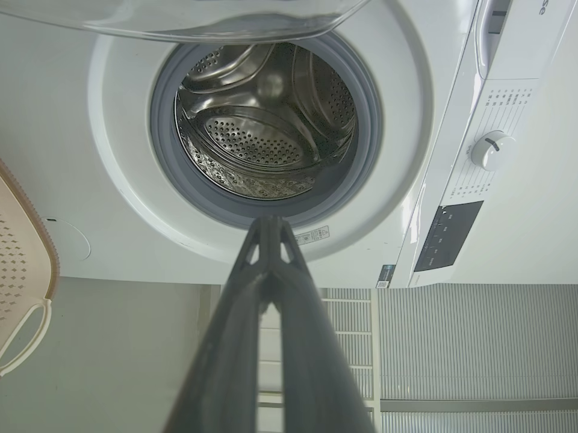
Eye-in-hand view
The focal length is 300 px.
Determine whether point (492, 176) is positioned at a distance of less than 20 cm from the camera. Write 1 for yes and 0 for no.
0
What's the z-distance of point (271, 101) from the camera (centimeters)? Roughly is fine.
78 cm
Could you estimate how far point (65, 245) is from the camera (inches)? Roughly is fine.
22 in
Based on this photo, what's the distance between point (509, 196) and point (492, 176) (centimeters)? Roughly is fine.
8 cm
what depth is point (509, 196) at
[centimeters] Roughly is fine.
52 cm
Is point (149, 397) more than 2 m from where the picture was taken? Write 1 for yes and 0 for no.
0
